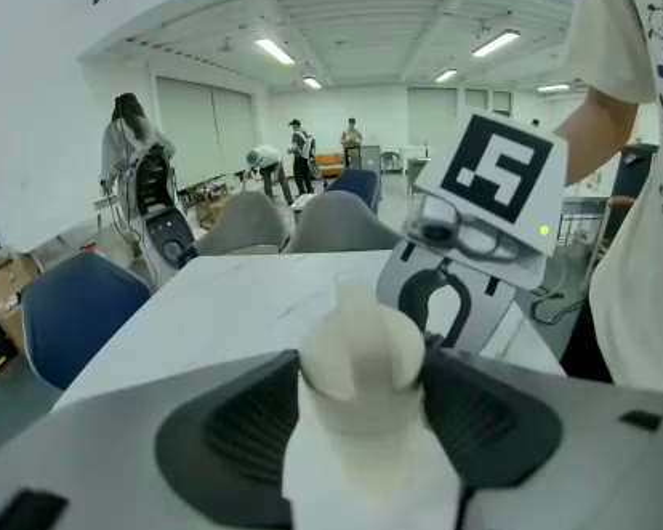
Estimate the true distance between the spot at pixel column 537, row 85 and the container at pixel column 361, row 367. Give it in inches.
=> 267.5 in
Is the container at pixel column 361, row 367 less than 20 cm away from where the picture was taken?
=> yes
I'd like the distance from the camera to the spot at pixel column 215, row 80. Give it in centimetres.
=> 365.1 cm
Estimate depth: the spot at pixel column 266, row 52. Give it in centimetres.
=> 318.2 cm
